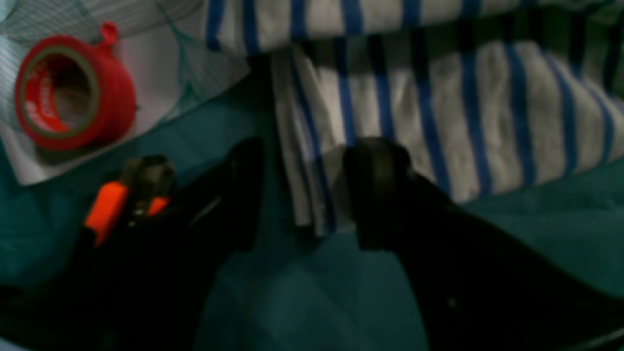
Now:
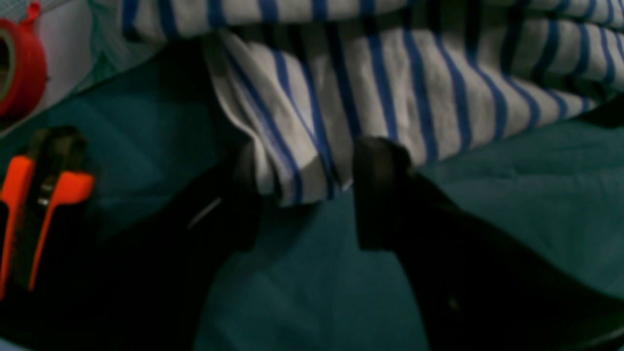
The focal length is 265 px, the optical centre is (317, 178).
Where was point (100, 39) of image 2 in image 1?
[187, 69]
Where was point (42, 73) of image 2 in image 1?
[131, 101]
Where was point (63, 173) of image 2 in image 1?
[154, 199]
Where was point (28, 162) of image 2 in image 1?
[121, 188]
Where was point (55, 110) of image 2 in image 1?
[144, 138]
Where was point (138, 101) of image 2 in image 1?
[220, 128]
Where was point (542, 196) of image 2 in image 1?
out of view
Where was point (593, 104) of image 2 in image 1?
out of view
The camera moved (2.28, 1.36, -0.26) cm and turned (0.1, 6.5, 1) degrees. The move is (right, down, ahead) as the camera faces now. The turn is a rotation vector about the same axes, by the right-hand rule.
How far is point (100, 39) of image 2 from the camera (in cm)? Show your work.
Same point in image 1: (187, 69)
Lens distortion: small
Corrected for the turn = (187, 69) rotated by (-0.1, -6.5, -1) degrees = (145, 65)
Shift in x = 145 - 100 = 45 px
Pixels from centre = 145 - 317 = -172 px
Depth = (focal length * move right - pixels from centre * move ahead) / shift = (265 * 2.28 - (-172) * (-0.26)) / 45 = (604.2 - 44.72) / 45 = 559.48 / 45 = 12.4 cm
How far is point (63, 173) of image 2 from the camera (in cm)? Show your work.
Same point in image 1: (154, 199)
Lens distortion: small
Corrected for the turn = (154, 199) rotated by (-0.1, -6.5, -1) degrees = (110, 205)
Shift in x = 110 - 63 = 47 px
Pixels from centre = 110 - 317 = -207 px
Depth = (focal length * move right - pixels from centre * move ahead) / shift = (265 * 2.28 - (-207) * (-0.26)) / 47 = (604.2 - 53.82) / 47 = 550.38 / 47 = 11.7 cm
